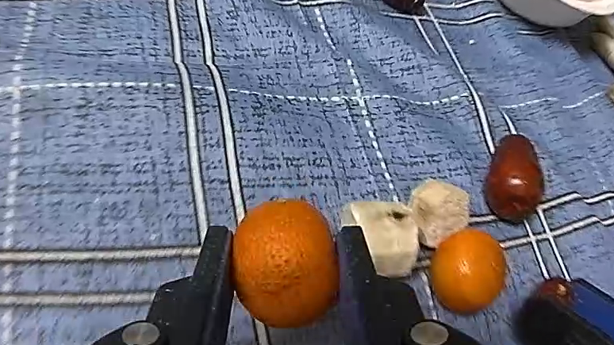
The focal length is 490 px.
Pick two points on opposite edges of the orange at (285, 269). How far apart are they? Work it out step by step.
Real span ≈ 3.1 cm
Edges: (282, 199), (288, 327)
Apparent span = √((288 - 282)² + (327 - 199)²) = 128 px
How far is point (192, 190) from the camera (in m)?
0.18
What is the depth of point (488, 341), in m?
0.17
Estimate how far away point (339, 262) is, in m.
0.11
